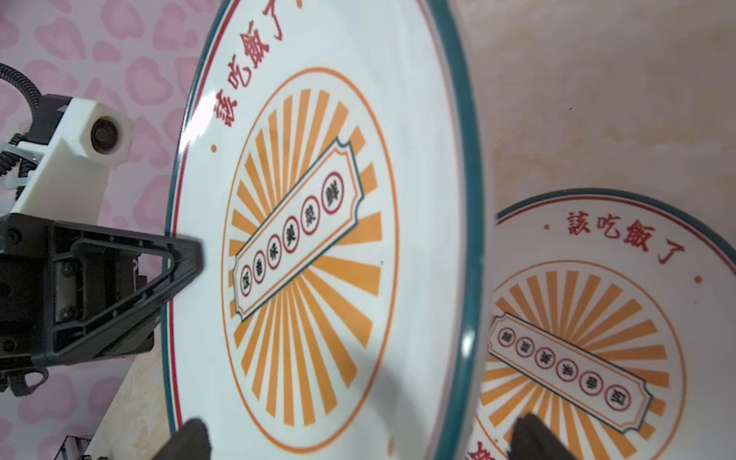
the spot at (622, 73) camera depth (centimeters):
29.7
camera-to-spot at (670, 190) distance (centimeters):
24.5
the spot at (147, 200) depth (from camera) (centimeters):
67.9
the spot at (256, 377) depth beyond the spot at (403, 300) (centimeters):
6.7
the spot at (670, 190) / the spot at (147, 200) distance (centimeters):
69.5
